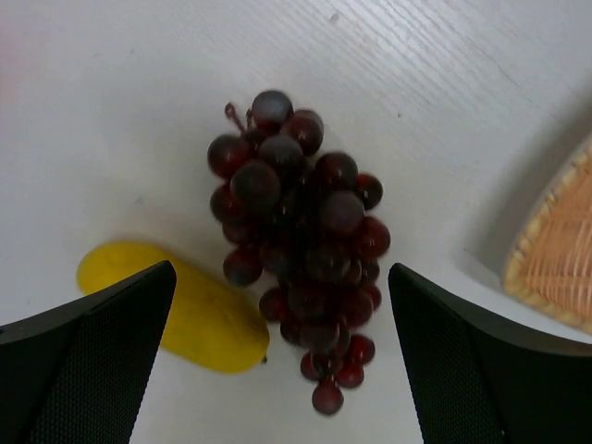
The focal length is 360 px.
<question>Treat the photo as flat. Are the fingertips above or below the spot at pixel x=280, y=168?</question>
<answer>below</answer>
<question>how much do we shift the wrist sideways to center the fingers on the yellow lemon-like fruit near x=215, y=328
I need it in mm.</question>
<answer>left 40 millimetres</answer>
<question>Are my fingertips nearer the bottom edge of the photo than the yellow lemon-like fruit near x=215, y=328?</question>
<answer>no</answer>
